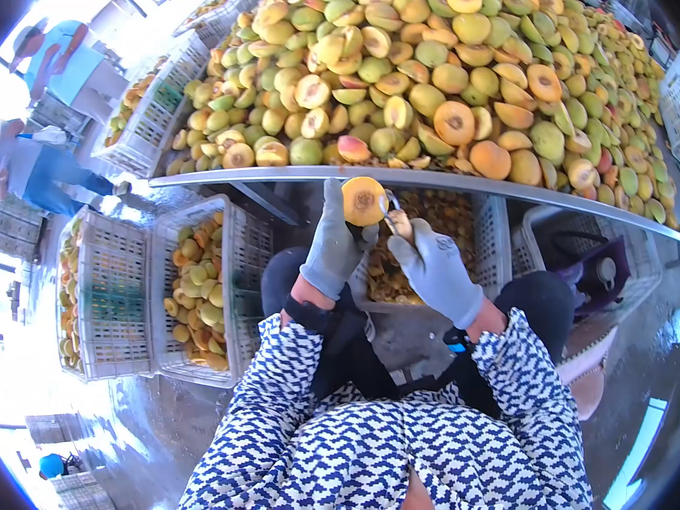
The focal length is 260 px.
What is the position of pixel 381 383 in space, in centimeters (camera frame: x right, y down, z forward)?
(8.2, 25.3, 46.7)

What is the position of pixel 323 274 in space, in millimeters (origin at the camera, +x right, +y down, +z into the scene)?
(-20, 23, 311)

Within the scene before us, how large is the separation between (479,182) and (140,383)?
151.0 cm

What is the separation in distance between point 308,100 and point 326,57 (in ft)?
0.302

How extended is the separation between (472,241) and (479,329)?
524mm

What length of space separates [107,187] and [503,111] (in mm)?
1925

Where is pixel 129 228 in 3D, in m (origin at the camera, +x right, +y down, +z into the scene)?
(-0.701, -0.084, 0.655)

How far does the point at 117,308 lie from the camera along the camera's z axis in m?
0.546

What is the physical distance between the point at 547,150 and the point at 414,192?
489 mm

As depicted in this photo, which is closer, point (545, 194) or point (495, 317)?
point (495, 317)

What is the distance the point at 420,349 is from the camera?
2.292 ft

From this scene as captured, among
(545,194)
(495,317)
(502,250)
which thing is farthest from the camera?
(502,250)

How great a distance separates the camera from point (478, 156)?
1.096 feet

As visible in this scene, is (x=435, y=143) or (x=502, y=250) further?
(x=502, y=250)

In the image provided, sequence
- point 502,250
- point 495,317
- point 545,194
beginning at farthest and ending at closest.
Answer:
1. point 502,250
2. point 545,194
3. point 495,317

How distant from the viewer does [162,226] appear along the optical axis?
2.419ft

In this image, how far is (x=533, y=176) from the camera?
317 millimetres

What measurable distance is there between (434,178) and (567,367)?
52.2 centimetres

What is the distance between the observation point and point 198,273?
0.648 m

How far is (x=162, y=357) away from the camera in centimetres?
62.9

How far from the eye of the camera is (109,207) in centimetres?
121.3

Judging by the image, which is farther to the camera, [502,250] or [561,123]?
[502,250]

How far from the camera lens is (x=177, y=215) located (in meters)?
0.716
